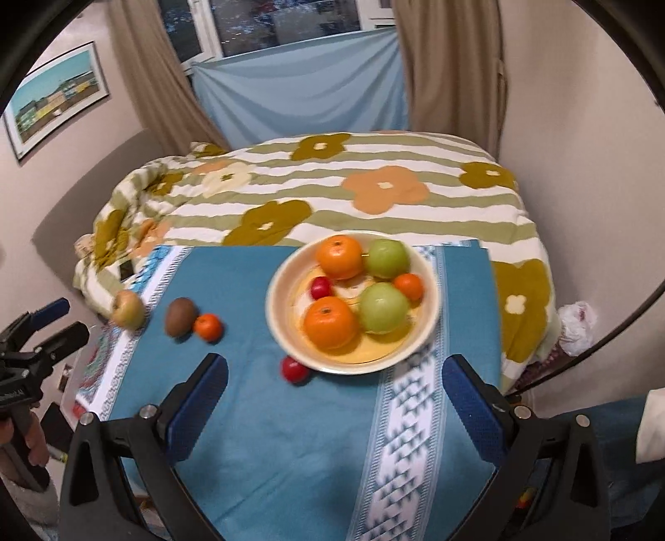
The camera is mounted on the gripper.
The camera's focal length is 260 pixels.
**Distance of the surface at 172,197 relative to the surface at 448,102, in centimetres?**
About 146.5 centimetres apart.

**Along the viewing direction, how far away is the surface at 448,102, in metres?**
That's 0.963 metres.

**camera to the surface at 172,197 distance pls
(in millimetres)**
Estimated at 1004 millimetres.

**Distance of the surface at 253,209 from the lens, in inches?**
Somewhere near 33.1 inches.

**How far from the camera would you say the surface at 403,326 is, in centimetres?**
Depth: 27.9 centimetres.

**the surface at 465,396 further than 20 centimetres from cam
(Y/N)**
N

